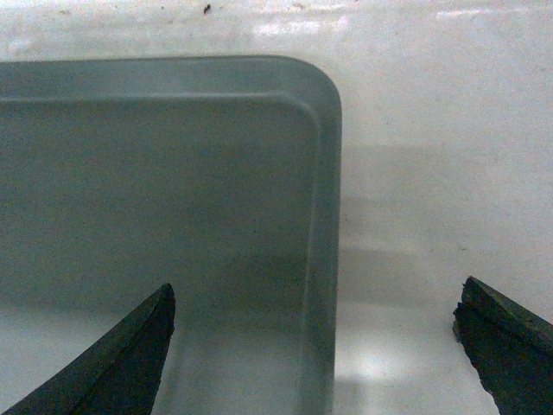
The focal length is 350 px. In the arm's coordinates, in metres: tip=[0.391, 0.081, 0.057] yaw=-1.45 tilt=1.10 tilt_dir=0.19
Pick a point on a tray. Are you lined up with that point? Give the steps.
Tray: pixel (173, 190)
Spot straight below the gripper: (315, 302)
Error right in the image ≈ -0.056 m
Error up in the image ≈ 0.048 m
Image right, in the arm's axes = (cos(yaw), sin(yaw)) = (cos(-1.45), sin(-1.45)) = (0.121, -0.993)
Image up, in the arm's axes = (-sin(yaw), cos(yaw)) = (0.993, 0.121)
Move = error right × image right + error up × image up = -0.056 × (0.121, -0.993) + 0.048 × (0.993, 0.121) = (0.041, 0.061) m
New position = tip + move = (0.391, 0.081) + (0.041, 0.061) = (0.432, 0.142) m
Length of the move = √(0.041² + 0.061²) = 0.073 m
Lined up (within 0.02 m)? 0.073 ≥ 0.02, so no
